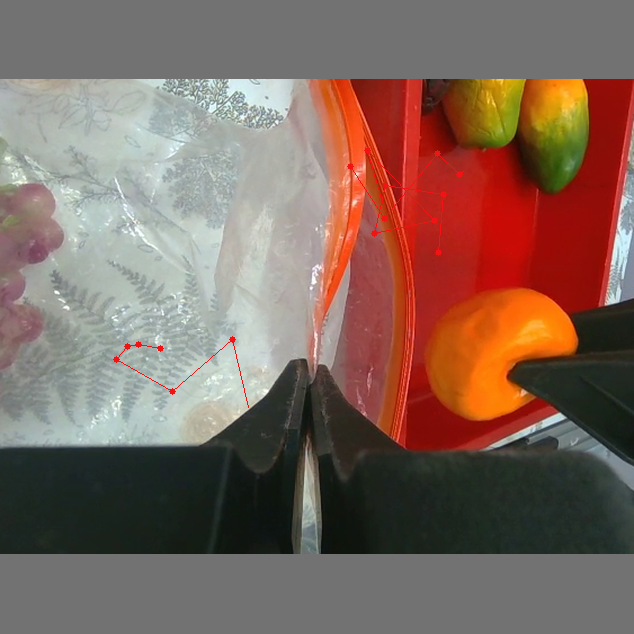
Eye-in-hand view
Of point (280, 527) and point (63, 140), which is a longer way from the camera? Point (63, 140)
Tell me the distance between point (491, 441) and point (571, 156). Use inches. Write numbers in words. Ten inches
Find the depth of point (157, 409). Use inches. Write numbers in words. Eleven inches
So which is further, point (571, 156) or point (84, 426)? Point (571, 156)
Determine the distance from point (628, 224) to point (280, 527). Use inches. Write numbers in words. Twenty-nine inches
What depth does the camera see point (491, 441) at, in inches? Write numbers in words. Fifteen inches
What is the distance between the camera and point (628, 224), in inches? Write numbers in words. Twenty-five inches
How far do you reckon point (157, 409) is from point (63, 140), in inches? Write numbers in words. Six inches
